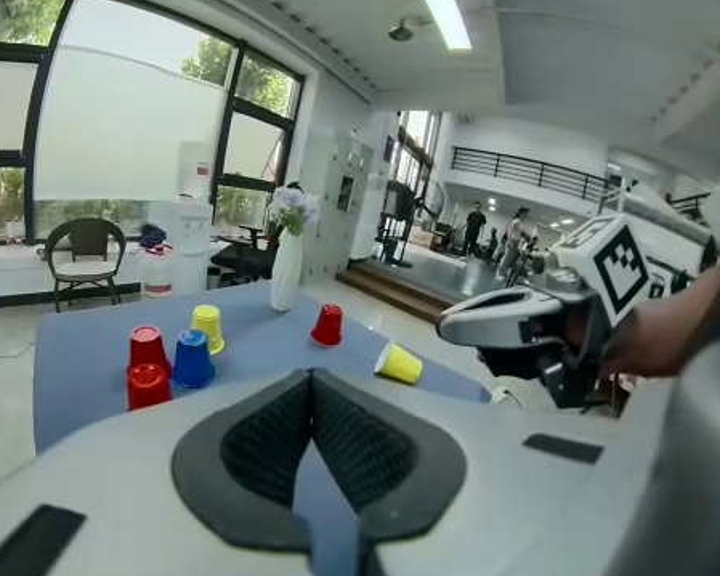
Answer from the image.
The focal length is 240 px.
For pixel (520,201) versus pixel (242,108), closer to the camera is pixel (242,108).
The range from the camera to pixel (329,117) is 2.7 m.
The real-world distance between pixel (329,117) and pixel (302,93) is approximately 0.5 m.
